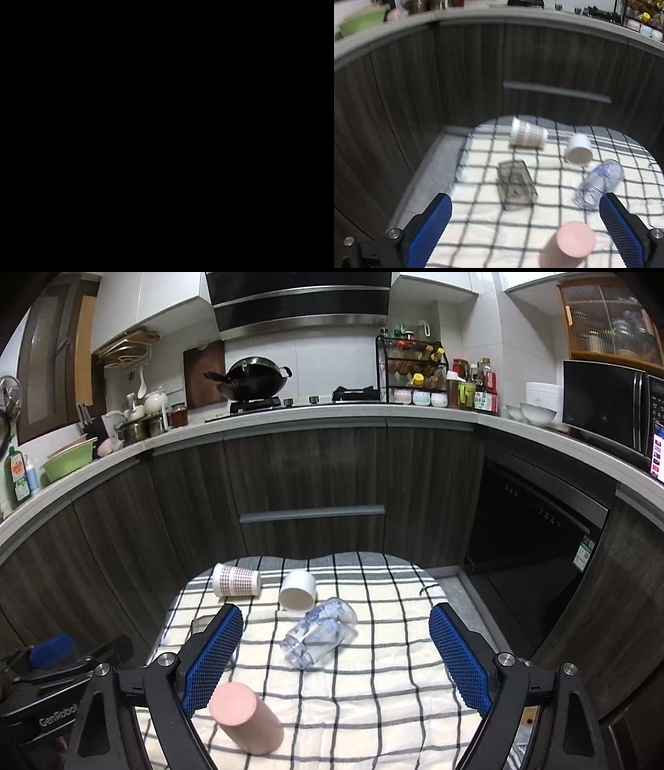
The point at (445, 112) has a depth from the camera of 116.3 centimetres.
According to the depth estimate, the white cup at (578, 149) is 41.3 centimetres from the camera.
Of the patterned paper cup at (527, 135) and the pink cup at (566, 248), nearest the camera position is the pink cup.
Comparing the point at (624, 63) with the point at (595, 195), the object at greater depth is the point at (624, 63).
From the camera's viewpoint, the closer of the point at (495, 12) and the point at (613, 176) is the point at (613, 176).
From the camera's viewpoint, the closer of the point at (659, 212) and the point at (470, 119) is the point at (659, 212).
